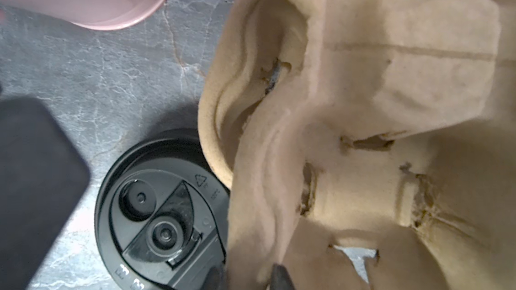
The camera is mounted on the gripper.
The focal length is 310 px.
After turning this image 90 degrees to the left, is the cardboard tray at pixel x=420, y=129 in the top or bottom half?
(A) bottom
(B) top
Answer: (B) top
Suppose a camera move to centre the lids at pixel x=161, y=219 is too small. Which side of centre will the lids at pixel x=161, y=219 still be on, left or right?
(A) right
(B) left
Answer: (B) left
